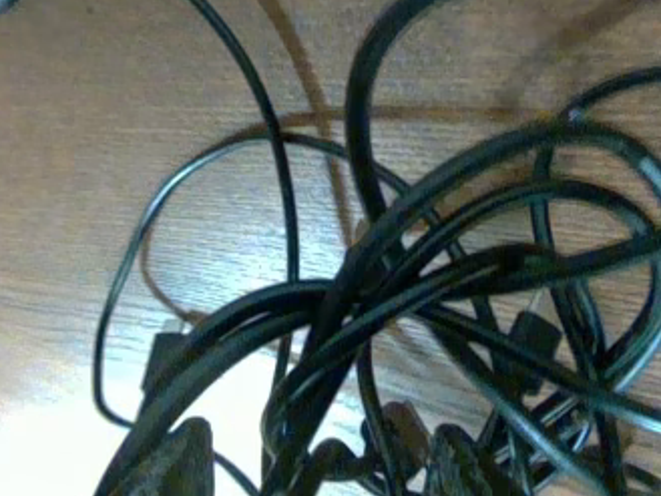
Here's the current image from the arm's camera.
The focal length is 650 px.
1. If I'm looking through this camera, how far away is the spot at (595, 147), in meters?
0.130 meters, roughly.
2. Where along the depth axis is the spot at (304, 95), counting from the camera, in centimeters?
Around 17.8 centimeters.
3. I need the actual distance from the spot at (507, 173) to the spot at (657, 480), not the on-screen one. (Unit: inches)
About 3.3 inches, straight-line.
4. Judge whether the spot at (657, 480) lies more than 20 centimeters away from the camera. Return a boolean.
false
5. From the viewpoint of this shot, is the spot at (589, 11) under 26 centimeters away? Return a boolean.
true
